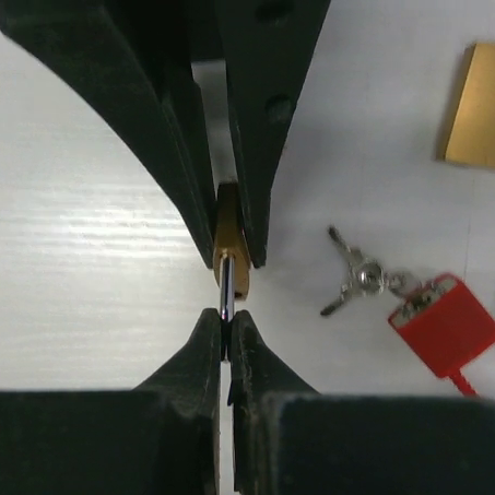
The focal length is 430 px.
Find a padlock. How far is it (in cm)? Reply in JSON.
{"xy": [443, 321], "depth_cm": 17.2}
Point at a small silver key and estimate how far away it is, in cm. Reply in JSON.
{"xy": [368, 279], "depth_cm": 18.6}
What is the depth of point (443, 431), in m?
0.033
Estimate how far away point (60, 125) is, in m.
0.185
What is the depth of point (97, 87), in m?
0.095
